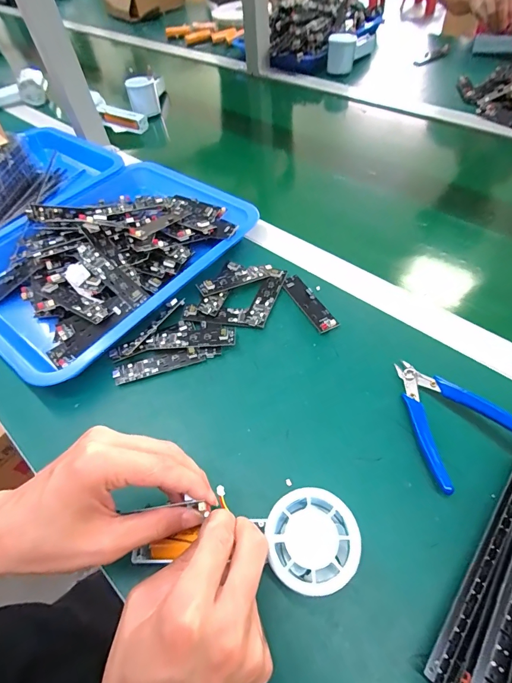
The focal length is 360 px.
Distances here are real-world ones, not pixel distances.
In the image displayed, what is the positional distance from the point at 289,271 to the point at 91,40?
1387 millimetres

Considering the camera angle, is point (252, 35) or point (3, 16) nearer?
point (252, 35)

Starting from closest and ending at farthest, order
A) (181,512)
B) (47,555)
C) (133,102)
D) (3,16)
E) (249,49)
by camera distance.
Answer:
(47,555) → (181,512) → (133,102) → (249,49) → (3,16)

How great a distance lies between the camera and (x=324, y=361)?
1.196 feet

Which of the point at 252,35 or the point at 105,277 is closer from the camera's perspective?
the point at 105,277

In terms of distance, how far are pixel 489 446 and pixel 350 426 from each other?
111mm

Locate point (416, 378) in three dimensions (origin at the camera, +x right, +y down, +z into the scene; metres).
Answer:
(0.150, 0.034, 0.335)

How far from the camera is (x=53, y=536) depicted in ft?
0.653

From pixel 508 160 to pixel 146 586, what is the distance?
137.2cm

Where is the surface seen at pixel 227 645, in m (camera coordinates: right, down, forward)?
(-0.014, 0.145, 0.171)

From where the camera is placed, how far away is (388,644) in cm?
23.2

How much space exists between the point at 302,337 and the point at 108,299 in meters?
0.210

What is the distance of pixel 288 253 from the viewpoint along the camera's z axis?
475 mm

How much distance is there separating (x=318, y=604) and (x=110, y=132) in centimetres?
84.3

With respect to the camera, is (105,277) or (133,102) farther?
(133,102)

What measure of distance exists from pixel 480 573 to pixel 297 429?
6.27 inches

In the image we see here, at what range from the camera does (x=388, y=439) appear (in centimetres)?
31.1

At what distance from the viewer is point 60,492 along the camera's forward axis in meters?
0.197

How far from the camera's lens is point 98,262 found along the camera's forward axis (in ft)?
1.274

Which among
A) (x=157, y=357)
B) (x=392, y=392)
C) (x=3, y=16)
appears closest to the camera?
(x=392, y=392)

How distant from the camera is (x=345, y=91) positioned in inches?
29.89

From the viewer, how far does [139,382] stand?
0.361 metres

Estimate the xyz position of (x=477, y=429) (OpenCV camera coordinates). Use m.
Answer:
(0.186, 0.074, 0.302)
